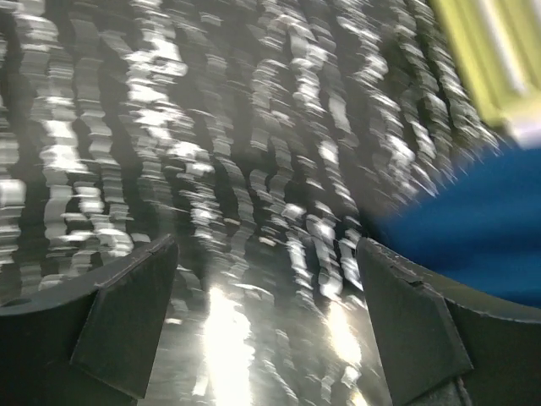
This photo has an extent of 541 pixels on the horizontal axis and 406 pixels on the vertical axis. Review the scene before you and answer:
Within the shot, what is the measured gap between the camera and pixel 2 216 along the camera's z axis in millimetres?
319

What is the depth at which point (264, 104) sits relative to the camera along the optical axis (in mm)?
442

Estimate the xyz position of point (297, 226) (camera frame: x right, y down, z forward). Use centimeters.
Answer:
(3.2, 2.5, 41.6)

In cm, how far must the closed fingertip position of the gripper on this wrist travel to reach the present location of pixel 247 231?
24.7

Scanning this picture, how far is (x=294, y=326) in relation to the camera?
385 millimetres

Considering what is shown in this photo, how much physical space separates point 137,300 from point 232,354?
0.282m

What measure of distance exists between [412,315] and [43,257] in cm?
35.1

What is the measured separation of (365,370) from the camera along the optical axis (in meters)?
0.400

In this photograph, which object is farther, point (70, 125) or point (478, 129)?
point (478, 129)

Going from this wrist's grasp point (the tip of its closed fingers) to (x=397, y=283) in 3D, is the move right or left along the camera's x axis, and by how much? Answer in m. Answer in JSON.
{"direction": "right", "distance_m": 0.042}

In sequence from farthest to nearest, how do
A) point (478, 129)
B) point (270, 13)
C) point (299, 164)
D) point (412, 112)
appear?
point (478, 129)
point (412, 112)
point (270, 13)
point (299, 164)

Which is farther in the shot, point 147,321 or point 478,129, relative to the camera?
point 478,129

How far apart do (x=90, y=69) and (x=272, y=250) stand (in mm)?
301

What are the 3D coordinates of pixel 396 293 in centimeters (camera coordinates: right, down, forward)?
(4.0, 2.8, 10.6)

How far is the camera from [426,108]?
537 mm

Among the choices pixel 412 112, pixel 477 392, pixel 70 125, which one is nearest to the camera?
pixel 477 392

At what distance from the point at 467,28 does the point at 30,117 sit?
68.4cm

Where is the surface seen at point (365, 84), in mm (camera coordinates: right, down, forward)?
(145, -189, 508)

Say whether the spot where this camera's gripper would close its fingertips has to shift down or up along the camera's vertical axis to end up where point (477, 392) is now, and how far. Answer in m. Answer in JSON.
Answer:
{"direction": "down", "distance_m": 0.020}

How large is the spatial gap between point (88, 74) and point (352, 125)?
1.139 feet

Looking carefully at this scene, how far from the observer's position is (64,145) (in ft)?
1.155

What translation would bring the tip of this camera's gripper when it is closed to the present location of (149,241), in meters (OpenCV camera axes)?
(-0.131, 0.019, 0.207)

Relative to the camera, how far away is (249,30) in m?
0.463

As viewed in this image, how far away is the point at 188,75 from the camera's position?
1.369 feet

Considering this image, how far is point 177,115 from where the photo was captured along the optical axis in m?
0.400

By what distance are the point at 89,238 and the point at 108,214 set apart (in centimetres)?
3.1
